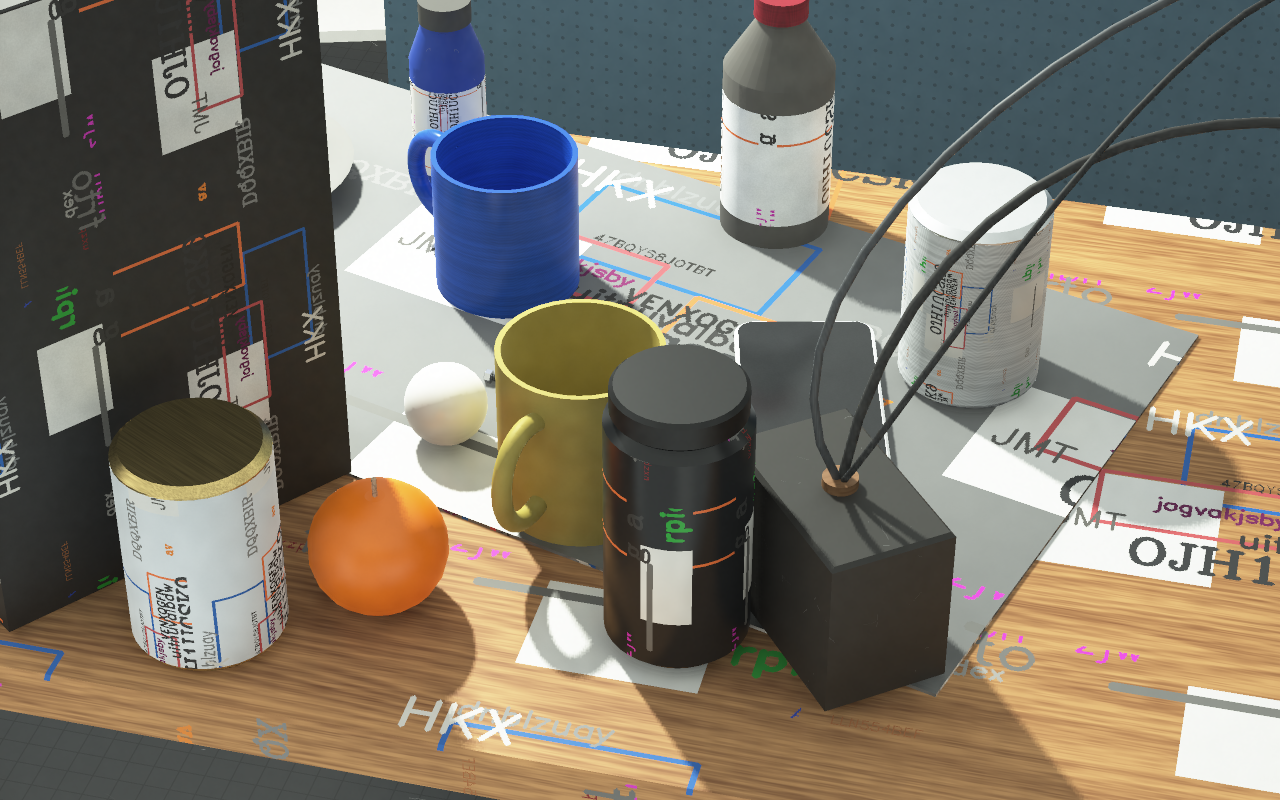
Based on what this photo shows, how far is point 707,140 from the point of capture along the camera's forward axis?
206.7 cm

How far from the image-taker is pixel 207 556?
130.9cm

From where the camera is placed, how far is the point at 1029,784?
1295 millimetres

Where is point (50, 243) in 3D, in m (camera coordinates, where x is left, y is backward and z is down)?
(0.259, -1.277, -0.069)

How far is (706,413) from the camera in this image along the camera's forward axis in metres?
1.273

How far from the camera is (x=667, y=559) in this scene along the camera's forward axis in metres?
1.307

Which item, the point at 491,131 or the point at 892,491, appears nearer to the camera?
the point at 892,491

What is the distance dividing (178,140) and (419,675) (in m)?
0.271

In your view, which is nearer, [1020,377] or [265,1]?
[265,1]

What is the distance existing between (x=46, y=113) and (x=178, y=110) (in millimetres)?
67

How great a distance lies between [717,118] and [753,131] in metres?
0.465

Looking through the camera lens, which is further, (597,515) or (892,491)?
(597,515)

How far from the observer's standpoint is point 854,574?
4.214ft

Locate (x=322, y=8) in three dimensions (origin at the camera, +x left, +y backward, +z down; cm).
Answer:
(33.6, -307.2, -41.4)

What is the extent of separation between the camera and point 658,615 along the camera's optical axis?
132.8 centimetres

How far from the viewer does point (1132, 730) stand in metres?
1.323

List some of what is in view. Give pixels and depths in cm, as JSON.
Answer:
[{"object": "bottle", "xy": [777, 129], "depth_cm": 158.8}]

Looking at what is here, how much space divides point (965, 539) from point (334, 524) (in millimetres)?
312
